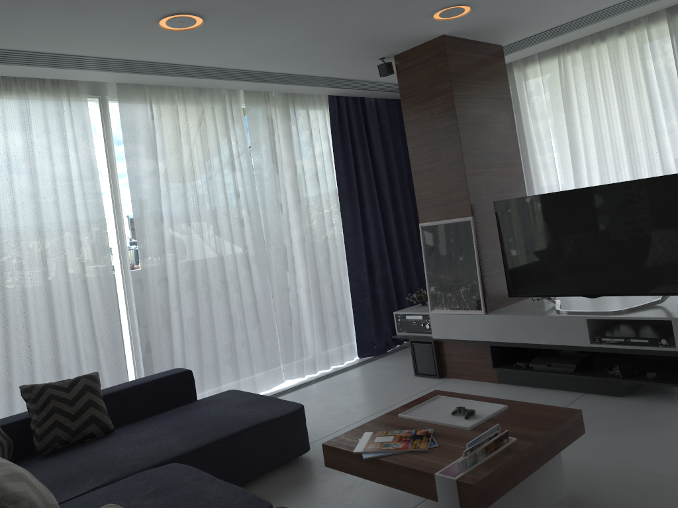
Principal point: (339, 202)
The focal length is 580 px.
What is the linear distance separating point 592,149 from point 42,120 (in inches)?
172

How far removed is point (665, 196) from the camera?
340cm

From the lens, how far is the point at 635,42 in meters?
4.75

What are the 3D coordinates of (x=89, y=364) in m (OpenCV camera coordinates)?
(-1.71, 1.11, 4.01)

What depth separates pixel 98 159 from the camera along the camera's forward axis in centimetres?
433

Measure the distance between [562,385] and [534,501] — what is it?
1.64 metres

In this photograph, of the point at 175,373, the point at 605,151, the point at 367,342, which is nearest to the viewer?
the point at 175,373

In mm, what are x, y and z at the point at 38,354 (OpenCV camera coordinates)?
(-1967, 997, 3823)

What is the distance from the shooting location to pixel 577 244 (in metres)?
3.82

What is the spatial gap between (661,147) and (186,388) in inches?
156

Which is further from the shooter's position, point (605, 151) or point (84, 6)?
point (605, 151)

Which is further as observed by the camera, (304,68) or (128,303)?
(304,68)

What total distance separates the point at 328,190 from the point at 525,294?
2.16 metres

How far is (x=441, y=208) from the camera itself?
4.41m

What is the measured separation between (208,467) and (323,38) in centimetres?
271

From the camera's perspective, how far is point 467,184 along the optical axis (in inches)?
167

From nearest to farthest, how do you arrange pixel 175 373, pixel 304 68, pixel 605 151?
1. pixel 175 373
2. pixel 304 68
3. pixel 605 151

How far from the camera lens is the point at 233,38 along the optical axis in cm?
370

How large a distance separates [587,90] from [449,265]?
204 centimetres

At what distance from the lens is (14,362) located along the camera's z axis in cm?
370

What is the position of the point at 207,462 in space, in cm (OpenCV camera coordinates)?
(-65, 129, 289)

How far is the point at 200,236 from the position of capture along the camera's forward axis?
462 cm

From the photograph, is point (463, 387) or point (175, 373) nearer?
point (175, 373)
